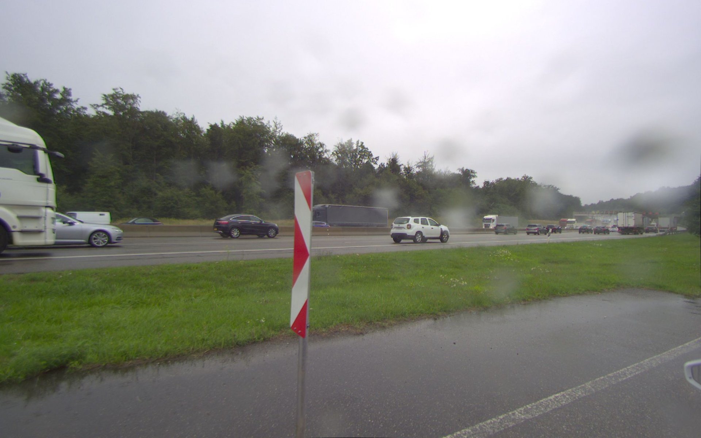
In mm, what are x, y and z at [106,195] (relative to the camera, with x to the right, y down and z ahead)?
(-40556, -4135, 59025)

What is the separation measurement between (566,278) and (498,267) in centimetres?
265

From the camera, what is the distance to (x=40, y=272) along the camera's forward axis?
6.62m

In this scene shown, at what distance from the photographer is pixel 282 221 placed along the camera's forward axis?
225 cm

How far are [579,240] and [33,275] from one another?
2856cm

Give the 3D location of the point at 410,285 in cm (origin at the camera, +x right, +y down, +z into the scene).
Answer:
(128, 138, 798)

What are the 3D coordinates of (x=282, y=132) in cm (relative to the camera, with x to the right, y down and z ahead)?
(-44, -54, 226)

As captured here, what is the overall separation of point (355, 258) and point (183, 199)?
213ft

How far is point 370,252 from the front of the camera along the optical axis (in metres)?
12.1

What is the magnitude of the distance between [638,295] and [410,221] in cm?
1389

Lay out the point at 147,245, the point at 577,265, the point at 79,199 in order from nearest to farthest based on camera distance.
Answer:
the point at 577,265 < the point at 147,245 < the point at 79,199

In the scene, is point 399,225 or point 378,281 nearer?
point 378,281

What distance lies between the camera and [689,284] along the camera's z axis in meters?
8.59

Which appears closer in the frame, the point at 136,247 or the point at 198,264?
the point at 198,264

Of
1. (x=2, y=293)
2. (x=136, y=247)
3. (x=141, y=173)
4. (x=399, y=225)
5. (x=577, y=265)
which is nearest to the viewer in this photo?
(x=2, y=293)

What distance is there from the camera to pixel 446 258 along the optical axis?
1246 centimetres

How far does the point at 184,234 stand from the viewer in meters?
26.2

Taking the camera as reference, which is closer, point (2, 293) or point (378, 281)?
point (2, 293)

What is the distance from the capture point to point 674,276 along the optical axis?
940 cm

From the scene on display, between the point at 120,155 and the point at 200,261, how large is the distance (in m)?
81.6

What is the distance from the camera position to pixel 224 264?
8484mm

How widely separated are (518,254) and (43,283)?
1510 centimetres

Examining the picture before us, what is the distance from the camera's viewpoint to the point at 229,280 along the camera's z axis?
25.2ft
